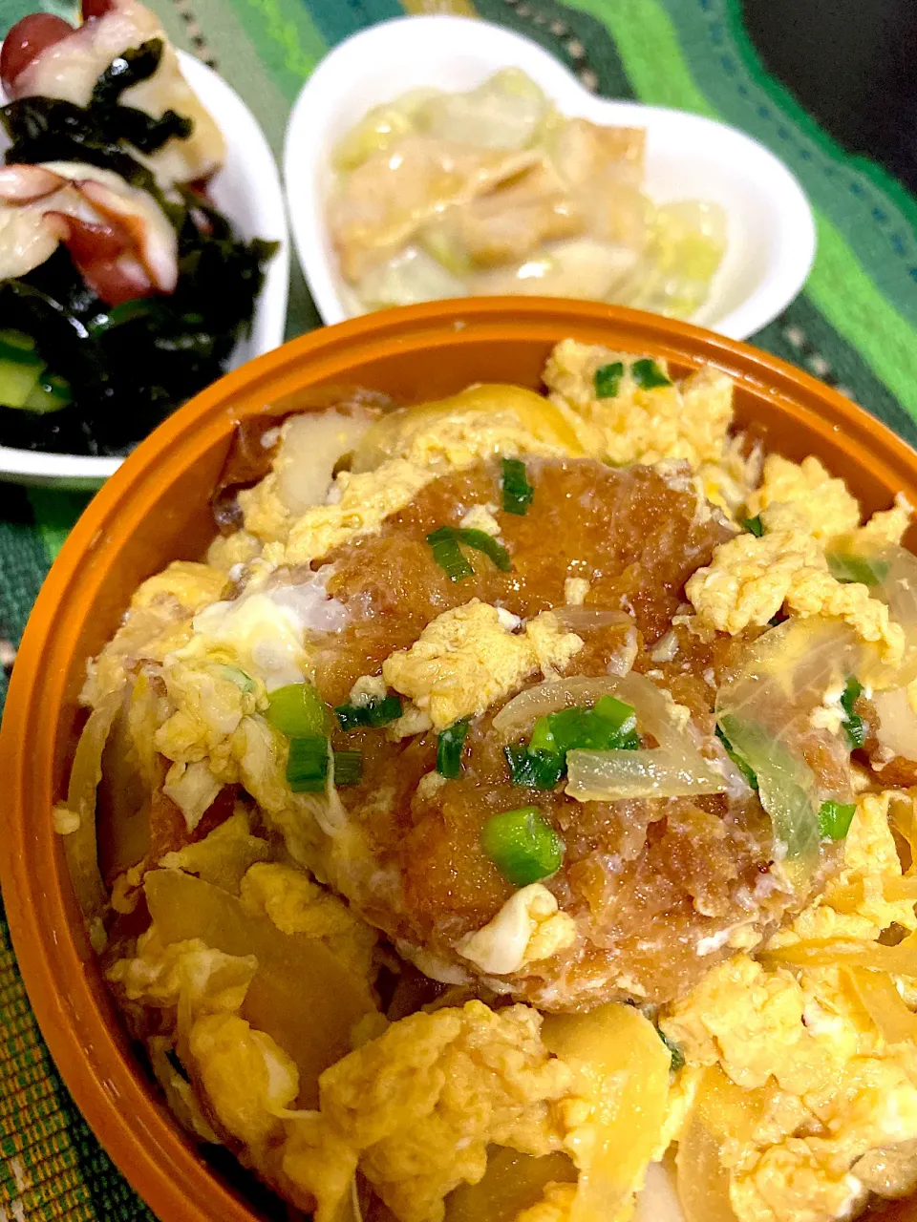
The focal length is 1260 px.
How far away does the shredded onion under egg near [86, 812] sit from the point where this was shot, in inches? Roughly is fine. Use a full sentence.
From the lens, the shredded onion under egg near [86, 812] is about 8in away.
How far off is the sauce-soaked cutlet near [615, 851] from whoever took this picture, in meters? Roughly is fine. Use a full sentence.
Seen from the camera, the sauce-soaked cutlet near [615, 851] lies at a depth of 0.17m.
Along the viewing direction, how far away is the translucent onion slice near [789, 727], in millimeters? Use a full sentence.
The translucent onion slice near [789, 727] appears at a camera distance of 188mm.
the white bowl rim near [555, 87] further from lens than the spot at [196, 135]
yes
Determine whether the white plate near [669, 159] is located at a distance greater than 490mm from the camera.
no
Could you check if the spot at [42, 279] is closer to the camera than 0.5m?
yes
